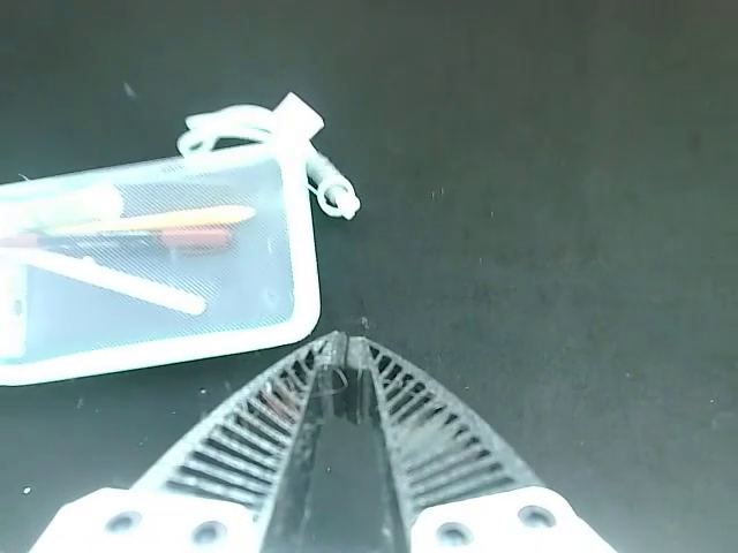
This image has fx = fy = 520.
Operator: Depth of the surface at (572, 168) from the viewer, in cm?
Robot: Approx. 34.0 cm.
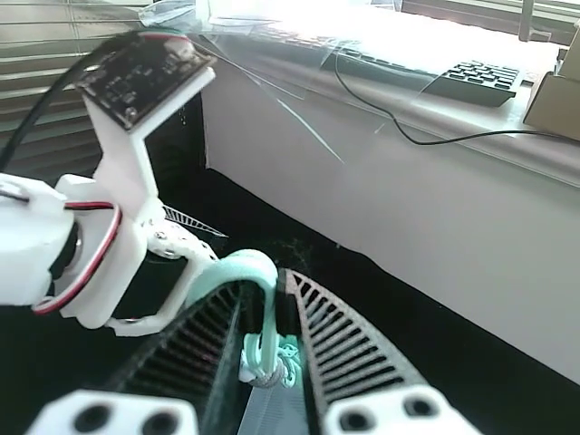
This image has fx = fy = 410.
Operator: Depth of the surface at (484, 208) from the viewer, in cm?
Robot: Approx. 43.8 cm.
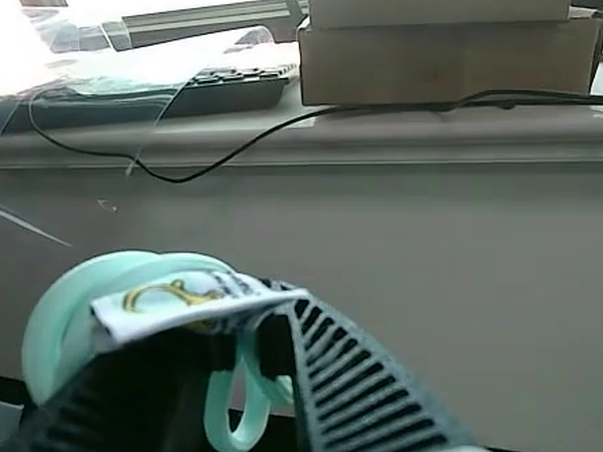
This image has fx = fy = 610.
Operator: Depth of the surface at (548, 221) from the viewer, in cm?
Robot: Approx. 36.4 cm.
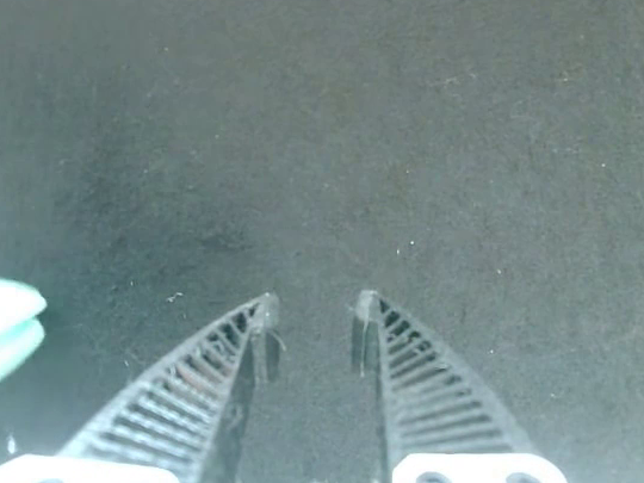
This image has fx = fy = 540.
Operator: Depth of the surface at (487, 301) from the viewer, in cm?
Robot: Approx. 21.6 cm.
